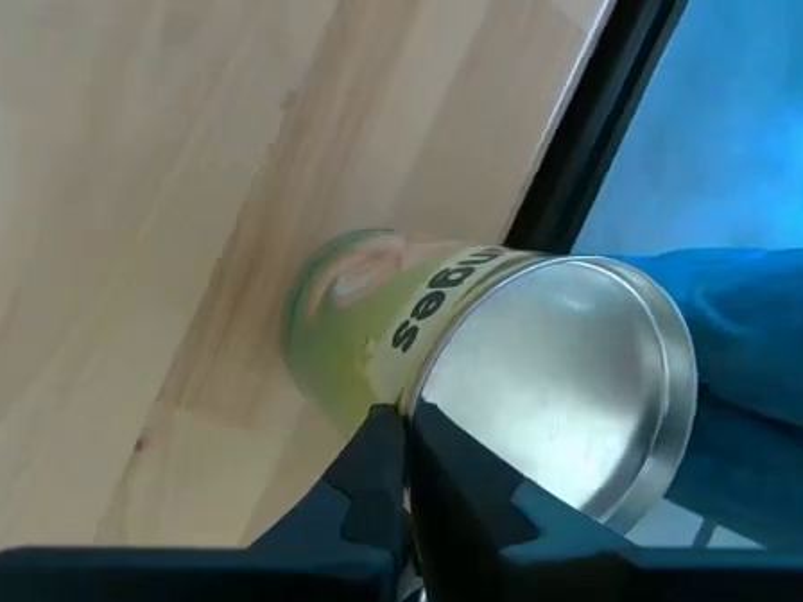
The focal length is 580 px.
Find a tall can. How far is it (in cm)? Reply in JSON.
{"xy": [529, 339], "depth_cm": 12.6}
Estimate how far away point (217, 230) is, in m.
0.16
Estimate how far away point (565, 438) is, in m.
0.13
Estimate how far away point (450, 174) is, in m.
0.18
